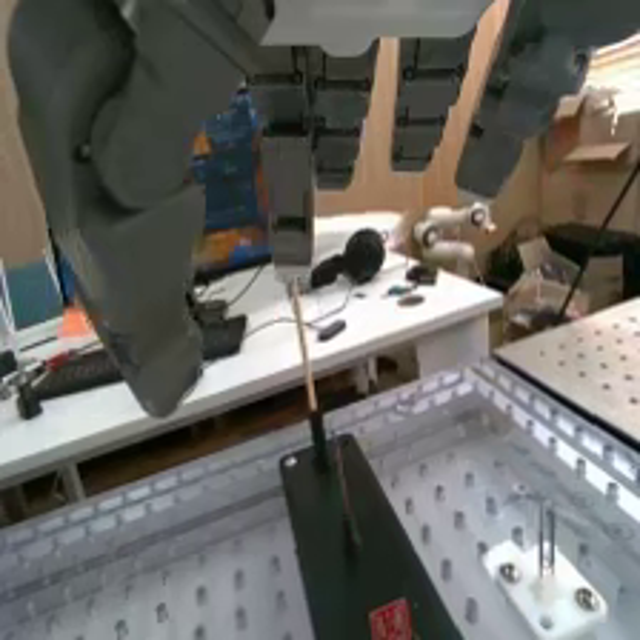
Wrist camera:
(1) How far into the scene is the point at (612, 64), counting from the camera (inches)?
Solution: The point at (612, 64) sits about 104 inches away.
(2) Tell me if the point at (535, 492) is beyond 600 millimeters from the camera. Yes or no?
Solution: No
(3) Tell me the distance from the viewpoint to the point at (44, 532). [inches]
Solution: Roughly 13 inches.
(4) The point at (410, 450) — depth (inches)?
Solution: Roughly 13 inches from the viewpoint.
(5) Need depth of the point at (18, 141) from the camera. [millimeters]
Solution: That's 2265 millimeters.
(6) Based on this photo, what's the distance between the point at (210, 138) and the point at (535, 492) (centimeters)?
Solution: I'd say 90 centimeters.
